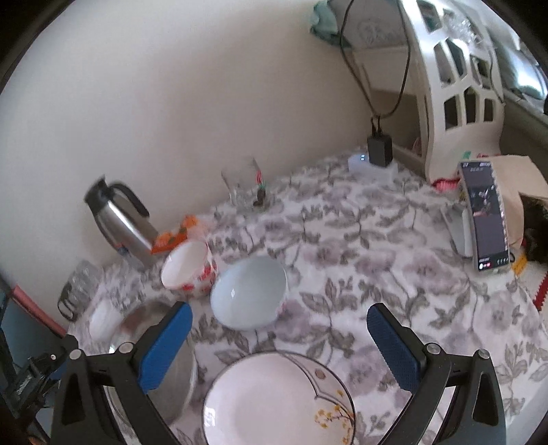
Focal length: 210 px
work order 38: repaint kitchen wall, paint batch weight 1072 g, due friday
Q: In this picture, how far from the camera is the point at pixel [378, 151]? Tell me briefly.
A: About 14.0 in.
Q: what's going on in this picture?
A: a gripper reaches over a flower-patterned tablecloth with cups, a plate, a metal flask and a remote control on it, next to a pale wall.
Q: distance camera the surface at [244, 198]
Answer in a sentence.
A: The depth is 16.9 in.
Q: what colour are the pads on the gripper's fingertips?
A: the pads are dark grey, nearly black.
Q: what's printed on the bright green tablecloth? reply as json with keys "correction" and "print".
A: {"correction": "the tablecloth isn't bright green, it's whitish", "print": "flowers"}
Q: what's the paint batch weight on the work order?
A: 1072 g
